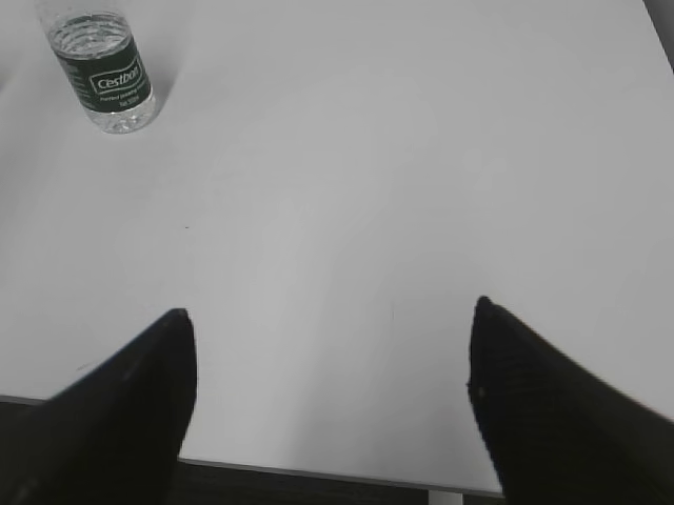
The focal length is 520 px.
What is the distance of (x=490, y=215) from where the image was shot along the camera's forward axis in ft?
1.354

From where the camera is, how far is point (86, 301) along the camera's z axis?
14.57 inches

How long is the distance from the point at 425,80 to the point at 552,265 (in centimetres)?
22.5

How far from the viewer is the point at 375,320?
14.20 inches

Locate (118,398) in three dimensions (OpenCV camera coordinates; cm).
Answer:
(-3.5, 2.6, 8.2)

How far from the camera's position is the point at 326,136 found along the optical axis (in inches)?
18.29

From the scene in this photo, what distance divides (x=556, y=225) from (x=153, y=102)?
1.162 ft

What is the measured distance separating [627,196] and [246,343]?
12.68 inches

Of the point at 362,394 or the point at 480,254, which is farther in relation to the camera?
the point at 480,254

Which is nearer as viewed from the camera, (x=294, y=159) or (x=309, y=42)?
(x=294, y=159)

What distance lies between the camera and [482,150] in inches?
17.81

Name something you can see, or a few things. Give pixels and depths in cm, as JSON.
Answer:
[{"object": "bottle", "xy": [106, 72], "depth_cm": 40.3}]

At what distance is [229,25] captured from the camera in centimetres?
56.0

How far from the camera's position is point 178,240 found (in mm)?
400

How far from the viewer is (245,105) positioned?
0.488 m

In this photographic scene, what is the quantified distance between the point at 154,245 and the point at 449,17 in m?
0.397

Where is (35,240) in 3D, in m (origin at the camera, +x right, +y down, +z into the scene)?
(-0.234, 0.005, 0.400)

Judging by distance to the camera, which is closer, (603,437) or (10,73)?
(603,437)
